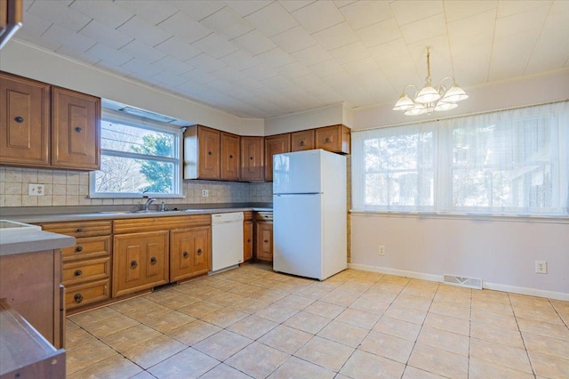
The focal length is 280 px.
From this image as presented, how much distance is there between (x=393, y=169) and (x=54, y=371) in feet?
12.4

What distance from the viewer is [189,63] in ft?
8.97

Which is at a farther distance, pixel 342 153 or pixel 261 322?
pixel 342 153

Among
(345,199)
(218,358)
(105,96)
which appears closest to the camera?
(218,358)

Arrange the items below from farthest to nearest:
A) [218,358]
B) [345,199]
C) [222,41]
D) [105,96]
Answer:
1. [345,199]
2. [105,96]
3. [222,41]
4. [218,358]

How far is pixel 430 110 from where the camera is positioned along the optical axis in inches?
100

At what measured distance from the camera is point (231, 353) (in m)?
1.92

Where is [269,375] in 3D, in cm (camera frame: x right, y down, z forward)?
(-9, 110, 168)

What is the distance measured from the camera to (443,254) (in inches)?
136

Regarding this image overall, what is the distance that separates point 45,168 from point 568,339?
4508 millimetres

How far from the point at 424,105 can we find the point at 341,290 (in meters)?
2.08

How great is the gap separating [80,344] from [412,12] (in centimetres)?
328

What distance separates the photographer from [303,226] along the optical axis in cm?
365

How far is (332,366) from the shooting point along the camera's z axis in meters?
1.76

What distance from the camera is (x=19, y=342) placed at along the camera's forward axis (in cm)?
61

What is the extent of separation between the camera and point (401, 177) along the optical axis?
3.71 m

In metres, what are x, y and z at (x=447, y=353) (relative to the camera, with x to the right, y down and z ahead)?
(1.10, 1.10, 1.91)

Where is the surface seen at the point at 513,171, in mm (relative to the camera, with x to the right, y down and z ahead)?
(2460, -196, 3047)

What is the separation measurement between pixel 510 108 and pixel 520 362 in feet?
8.40

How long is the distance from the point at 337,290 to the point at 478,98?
8.95ft

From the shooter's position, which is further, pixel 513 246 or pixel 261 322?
pixel 513 246

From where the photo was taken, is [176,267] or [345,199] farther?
[345,199]

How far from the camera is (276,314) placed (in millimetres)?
2529
